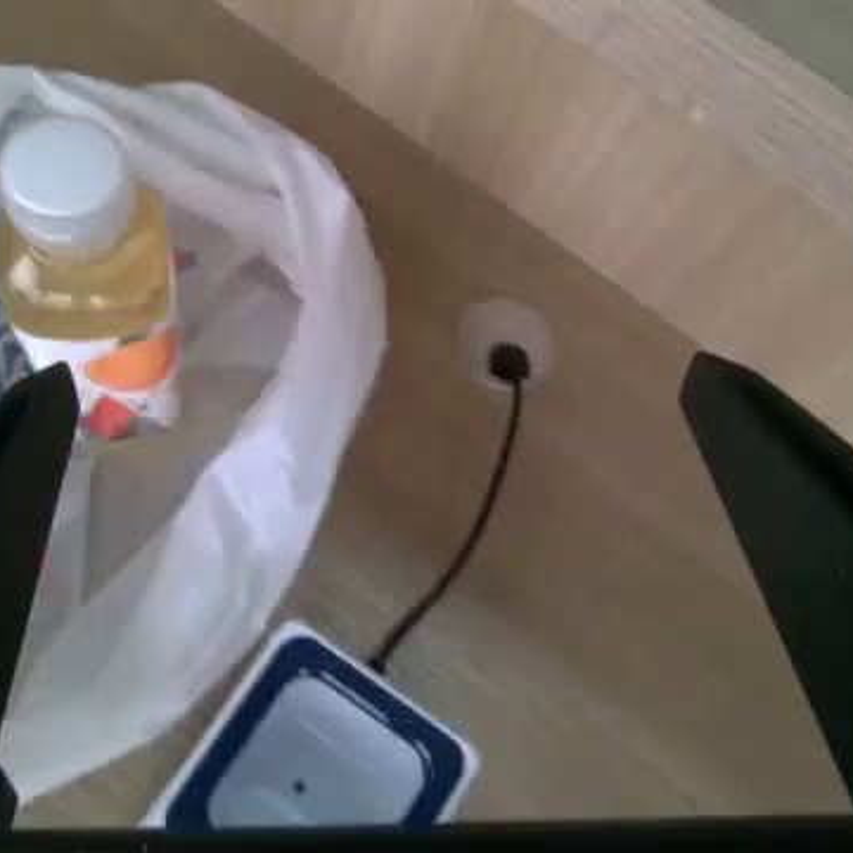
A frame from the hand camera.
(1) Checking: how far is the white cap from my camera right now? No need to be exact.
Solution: 234 millimetres.
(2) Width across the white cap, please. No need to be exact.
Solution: 40 millimetres.
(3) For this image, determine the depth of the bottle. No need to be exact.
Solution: 241 millimetres.
